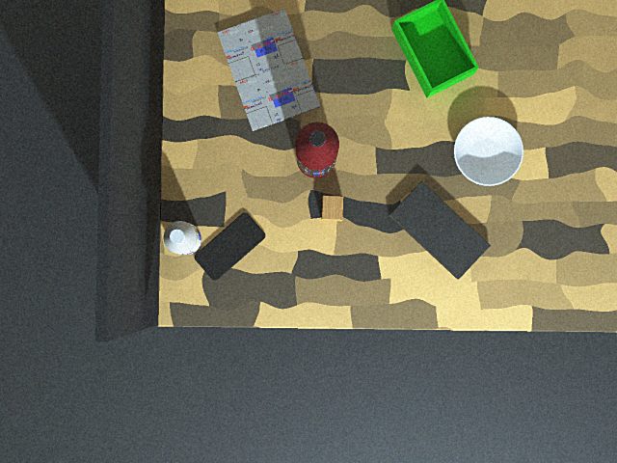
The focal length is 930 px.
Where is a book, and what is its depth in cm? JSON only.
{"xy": [268, 69], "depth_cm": 208.1}
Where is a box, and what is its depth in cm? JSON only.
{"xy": [440, 231], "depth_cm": 205.1}
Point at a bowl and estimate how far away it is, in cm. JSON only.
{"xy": [488, 150], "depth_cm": 208.1}
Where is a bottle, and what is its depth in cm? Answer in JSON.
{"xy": [182, 237], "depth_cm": 193.2}
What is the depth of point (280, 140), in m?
2.086
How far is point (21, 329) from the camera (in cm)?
267.6
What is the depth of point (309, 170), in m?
1.944
